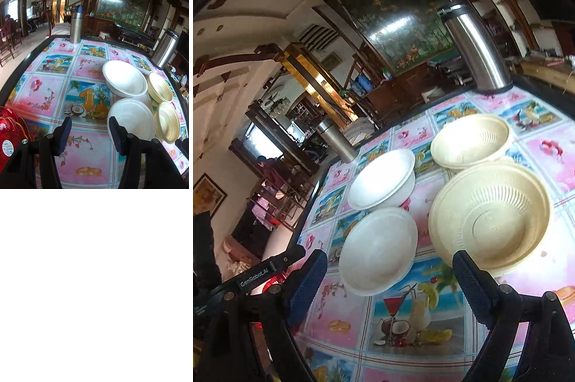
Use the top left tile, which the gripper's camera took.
Measured from the camera, the farther of point [94, 150] and the patterned tablecloth at [53, 92] is the patterned tablecloth at [53, 92].
The image puts point [31, 88] at a depth of 0.23 m.
The image puts point [57, 89] at a depth of 0.25 m.
The vector from the patterned tablecloth at [53, 92] to point [31, 88] has a length of 0.08 m.
